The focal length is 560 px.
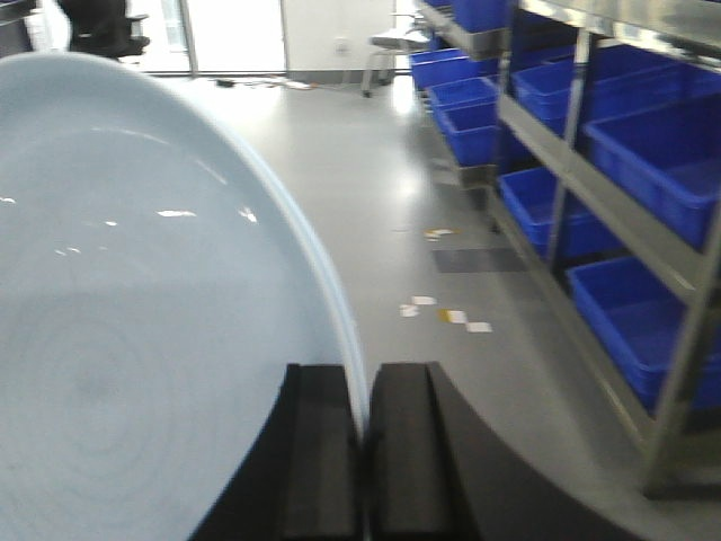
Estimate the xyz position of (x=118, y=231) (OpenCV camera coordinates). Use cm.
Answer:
(-6.6, -0.5, 15.5)

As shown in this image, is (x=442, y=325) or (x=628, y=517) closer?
(x=628, y=517)

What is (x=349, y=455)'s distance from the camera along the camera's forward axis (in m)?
0.09

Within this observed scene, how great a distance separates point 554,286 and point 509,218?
0.50 meters

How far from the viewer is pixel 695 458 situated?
4.053ft

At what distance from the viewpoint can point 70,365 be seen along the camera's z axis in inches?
6.30

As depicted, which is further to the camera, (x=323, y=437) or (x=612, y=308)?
(x=612, y=308)

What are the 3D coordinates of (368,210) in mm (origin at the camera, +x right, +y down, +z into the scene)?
(48, -195, 2627)

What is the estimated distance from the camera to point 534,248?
6.219 feet

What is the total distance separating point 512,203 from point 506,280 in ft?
0.93

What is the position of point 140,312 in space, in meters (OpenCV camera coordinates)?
(-0.060, 0.017, 0.154)

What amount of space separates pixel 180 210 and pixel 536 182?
216.8cm

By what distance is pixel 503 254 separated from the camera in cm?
223.3

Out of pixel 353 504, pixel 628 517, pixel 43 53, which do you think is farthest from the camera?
pixel 628 517

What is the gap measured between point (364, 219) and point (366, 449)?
96.73 inches

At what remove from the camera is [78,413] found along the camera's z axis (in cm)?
15.8

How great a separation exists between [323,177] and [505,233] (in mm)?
1160

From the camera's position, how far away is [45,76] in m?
0.15

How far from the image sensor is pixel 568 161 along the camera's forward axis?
1592 millimetres

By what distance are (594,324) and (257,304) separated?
1474 mm

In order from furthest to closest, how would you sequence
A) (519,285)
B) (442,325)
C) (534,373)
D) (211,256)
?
(519,285), (442,325), (534,373), (211,256)

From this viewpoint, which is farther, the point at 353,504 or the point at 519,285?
the point at 519,285

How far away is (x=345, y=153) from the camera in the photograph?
10.925 ft
